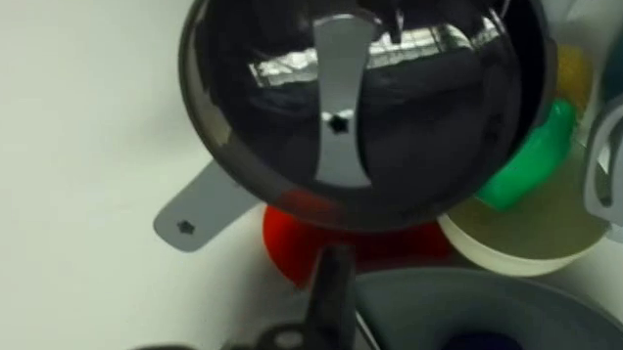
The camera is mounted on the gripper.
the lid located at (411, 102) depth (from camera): 22.4 centimeters
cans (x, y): no cans visible
